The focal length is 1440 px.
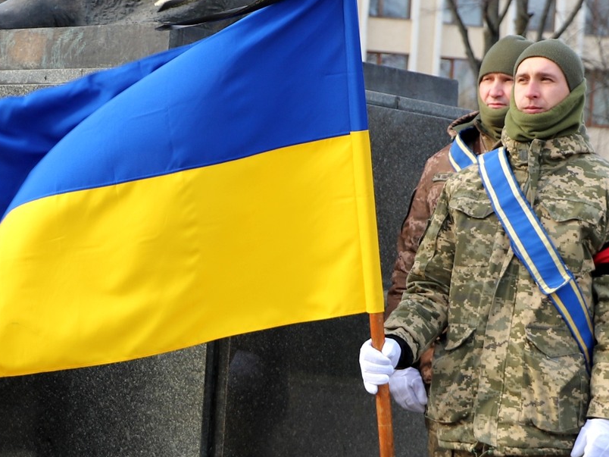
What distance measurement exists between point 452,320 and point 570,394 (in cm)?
45

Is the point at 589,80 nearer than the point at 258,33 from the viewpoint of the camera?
No

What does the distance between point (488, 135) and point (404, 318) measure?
43.8 inches

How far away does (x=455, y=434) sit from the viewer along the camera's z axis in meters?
4.59

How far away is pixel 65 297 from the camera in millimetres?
4597

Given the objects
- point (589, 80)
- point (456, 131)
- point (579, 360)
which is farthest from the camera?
point (589, 80)

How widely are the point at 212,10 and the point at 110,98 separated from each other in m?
0.98

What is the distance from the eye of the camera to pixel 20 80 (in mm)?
5772

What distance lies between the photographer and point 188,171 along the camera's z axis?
4.57m

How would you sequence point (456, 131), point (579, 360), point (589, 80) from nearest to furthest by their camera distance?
point (579, 360)
point (456, 131)
point (589, 80)

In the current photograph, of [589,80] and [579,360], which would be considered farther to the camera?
[589,80]

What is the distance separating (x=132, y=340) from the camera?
4547 millimetres

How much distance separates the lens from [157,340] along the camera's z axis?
4.54 m

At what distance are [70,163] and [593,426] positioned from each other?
72.5 inches

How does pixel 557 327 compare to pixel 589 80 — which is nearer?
pixel 557 327

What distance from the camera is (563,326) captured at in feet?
14.8

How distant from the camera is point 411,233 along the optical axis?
18.1 ft

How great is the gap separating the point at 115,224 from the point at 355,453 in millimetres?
1751

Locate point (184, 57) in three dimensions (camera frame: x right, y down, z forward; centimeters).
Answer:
(-39, -56, 473)

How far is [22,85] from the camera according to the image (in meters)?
5.71

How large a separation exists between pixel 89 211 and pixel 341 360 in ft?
5.02

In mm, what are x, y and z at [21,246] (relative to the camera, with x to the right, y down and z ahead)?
(-925, 56, 4650)

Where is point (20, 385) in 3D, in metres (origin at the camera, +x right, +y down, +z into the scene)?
(-1.12, 0.62, 5.60)
